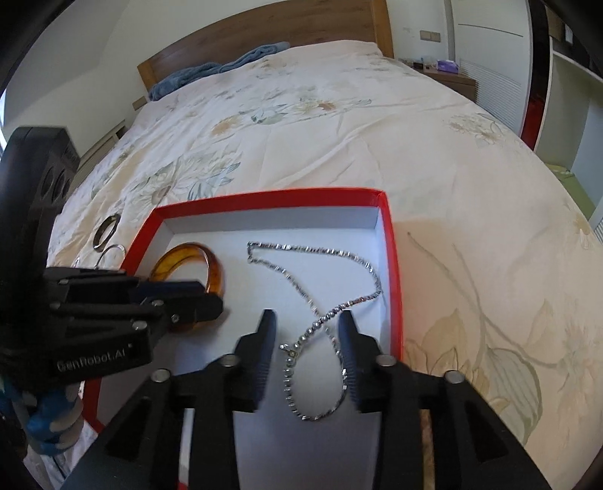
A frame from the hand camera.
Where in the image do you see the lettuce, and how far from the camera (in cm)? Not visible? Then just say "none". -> none
which is deeper the surface at (258, 83) or the surface at (423, 343) -> the surface at (258, 83)
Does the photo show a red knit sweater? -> nope
What distance is the surface at (483, 218) from the camera at, in cm? No need to be exact. -> about 14 centimetres
